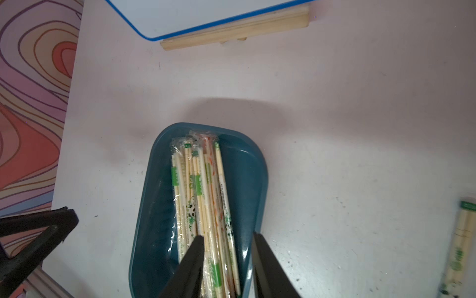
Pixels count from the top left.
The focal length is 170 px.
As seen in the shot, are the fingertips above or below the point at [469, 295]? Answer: Above.
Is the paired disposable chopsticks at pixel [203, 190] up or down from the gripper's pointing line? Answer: down
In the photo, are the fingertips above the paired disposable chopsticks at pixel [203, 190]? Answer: No.
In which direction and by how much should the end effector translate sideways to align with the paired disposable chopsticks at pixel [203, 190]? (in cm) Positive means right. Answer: -4.1
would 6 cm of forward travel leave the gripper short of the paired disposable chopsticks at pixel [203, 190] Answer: Yes.
